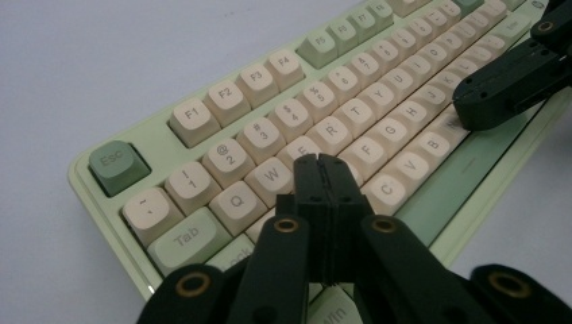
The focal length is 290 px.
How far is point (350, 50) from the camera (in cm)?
17.9
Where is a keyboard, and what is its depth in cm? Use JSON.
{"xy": [341, 96], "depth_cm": 15.4}
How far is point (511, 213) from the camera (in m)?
0.156
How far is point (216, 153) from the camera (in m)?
0.126
